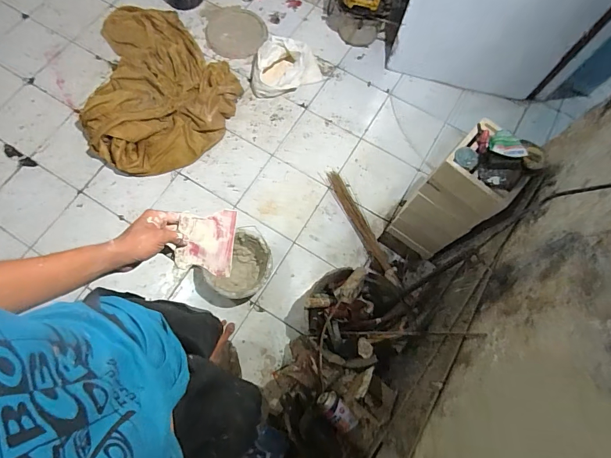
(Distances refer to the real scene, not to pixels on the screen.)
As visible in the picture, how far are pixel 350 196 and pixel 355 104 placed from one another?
0.486 meters

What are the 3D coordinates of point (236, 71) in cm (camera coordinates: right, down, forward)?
(-35.3, -79.3, 182.2)

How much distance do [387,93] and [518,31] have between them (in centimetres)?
58.9

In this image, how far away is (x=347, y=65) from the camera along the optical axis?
1.845 meters

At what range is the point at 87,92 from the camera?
1705 millimetres

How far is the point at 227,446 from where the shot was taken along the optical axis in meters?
0.593

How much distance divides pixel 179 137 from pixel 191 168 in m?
0.157

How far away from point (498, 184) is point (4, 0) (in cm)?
257.2

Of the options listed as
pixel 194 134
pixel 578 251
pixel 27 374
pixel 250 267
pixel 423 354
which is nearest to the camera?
pixel 27 374

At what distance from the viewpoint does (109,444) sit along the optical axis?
30.6cm

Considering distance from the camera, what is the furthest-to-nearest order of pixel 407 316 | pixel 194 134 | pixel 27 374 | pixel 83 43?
pixel 83 43 → pixel 194 134 → pixel 407 316 → pixel 27 374

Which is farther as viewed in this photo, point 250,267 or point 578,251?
point 250,267

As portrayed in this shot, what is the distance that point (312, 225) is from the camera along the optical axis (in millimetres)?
1564

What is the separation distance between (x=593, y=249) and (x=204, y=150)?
56.11 inches

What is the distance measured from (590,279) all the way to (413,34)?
1.463 m

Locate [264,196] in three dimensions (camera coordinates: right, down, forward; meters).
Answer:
(-0.184, -0.143, 1.582)

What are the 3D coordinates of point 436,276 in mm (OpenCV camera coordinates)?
(407, 150, 1169)

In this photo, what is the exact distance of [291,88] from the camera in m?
1.696

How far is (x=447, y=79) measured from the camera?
1840mm

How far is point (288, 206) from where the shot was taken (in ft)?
5.193

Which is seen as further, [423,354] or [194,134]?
[194,134]

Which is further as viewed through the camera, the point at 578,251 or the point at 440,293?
the point at 440,293

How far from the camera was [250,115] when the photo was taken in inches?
67.36
